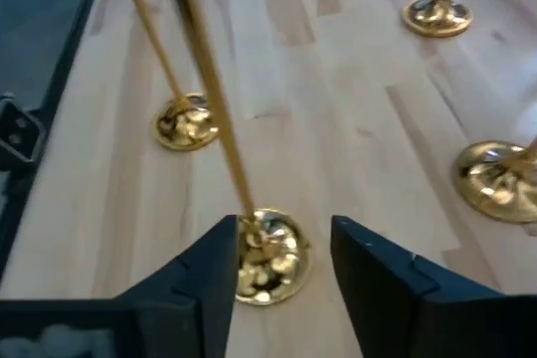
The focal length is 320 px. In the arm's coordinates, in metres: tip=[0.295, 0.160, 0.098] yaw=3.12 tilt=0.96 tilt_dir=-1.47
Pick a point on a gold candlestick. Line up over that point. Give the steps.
Gold candlestick: pixel (274, 255)
Where the gripper would land: (309, 304)
Offset right in the image ≈ -0.020 m
Offset up in the image ≈ 0.030 m
Image right, in the arm's axes = (cos(yaw), sin(yaw)) = (cos(3.12), sin(3.12)) = (-1.000, 0.022)
Image up, in the arm's axes = (-sin(yaw), cos(yaw)) = (-0.022, -1.000)
Move = offset right · image right + offset up · image up = -0.020 · (-1.000, 0.022) + 0.030 · (-0.022, -1.000) = (0.019, -0.030) m
Target = tip + move = (0.295, 0.160) + (0.019, -0.030) = (0.314, 0.130) m
Distance to move = √(0.019² + (-0.030)²) = 0.036 m
Lined up before moving (within 0.02 m)? 0.036 ≥ 0.02, so no
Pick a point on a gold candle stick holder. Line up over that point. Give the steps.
Gold candle stick holder: pixel (436, 18)
Where the gripper would land: (309, 304)
Offset right in the image ≈ 0.151 m
Offset up in the image ≈ 0.269 m
Image right, in the arm's axes = (cos(yaw), sin(yaw)) = (cos(3.12), sin(3.12)) = (-1.000, 0.022)
Image up, in the arm's axes = (-sin(yaw), cos(yaw)) = (-0.022, -1.000)
Move = offset right · image right + offset up · image up = 0.151 · (-1.000, 0.022) + 0.269 · (-0.022, -1.000) = (-0.157, -0.266) m
Target = tip + move = (0.295, 0.160) + (-0.157, -0.266) = (0.138, -0.106) m
Distance to move = √((-0.157)² + (-0.266)²) = 0.309 m
Lined up before moving (within 0.02 m)? 0.309 ≥ 0.02, so no
